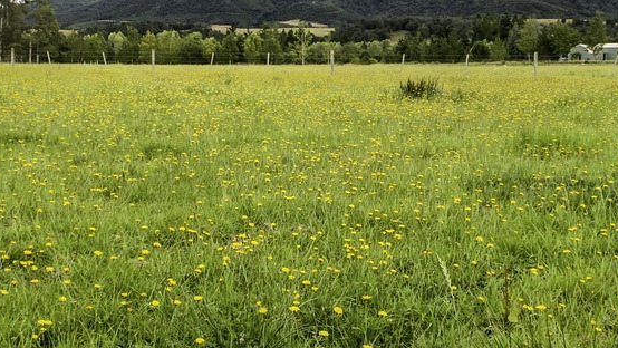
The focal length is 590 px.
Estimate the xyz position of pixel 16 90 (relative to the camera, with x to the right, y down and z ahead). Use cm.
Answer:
(-1043, -296, 2060)

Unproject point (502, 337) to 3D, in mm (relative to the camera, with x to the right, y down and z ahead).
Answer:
(1196, 1012, 3728)

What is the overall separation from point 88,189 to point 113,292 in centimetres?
332

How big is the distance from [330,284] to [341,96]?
644 inches

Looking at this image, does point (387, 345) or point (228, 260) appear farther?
point (228, 260)

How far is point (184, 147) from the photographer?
9.97 metres

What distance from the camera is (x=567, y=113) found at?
1587 centimetres

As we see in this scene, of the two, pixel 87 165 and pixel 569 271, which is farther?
pixel 87 165

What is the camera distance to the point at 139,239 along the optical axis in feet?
17.9

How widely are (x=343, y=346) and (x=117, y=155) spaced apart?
21.6 feet

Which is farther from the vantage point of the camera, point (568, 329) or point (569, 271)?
point (569, 271)

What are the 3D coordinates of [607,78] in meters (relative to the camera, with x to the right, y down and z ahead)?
(17.60, -5.66, 35.36)

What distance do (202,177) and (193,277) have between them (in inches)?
137

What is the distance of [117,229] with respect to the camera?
18.9 ft

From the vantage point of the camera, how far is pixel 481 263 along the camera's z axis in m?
5.11

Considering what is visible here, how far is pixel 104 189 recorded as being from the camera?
7292mm

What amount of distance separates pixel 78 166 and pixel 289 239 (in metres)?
4.36

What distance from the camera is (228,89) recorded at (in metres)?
23.1

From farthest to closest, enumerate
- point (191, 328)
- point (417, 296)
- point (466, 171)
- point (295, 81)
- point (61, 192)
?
point (295, 81)
point (466, 171)
point (61, 192)
point (417, 296)
point (191, 328)

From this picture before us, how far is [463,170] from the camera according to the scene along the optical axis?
27.6 ft

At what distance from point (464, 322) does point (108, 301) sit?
2.47 meters

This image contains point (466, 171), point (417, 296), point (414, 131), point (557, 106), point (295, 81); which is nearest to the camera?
point (417, 296)

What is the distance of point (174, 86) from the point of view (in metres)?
24.6
